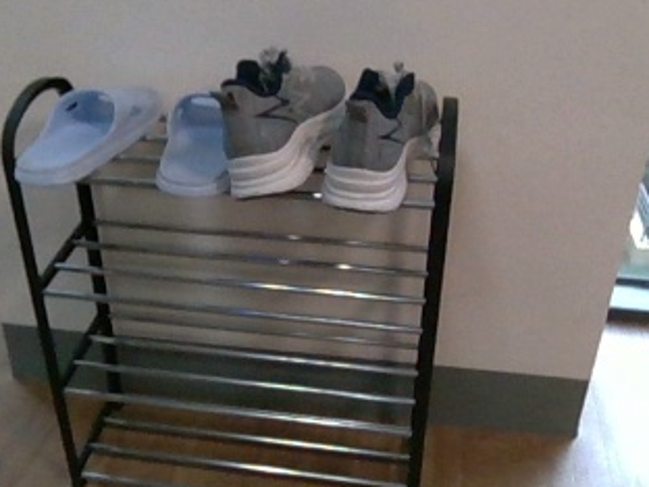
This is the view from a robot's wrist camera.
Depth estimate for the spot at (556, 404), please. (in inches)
49.3

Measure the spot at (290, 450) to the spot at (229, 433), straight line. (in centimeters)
9.6

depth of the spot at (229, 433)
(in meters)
1.255

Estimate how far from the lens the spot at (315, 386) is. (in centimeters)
126.0

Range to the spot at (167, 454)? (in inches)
47.4

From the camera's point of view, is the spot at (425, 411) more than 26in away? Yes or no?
yes

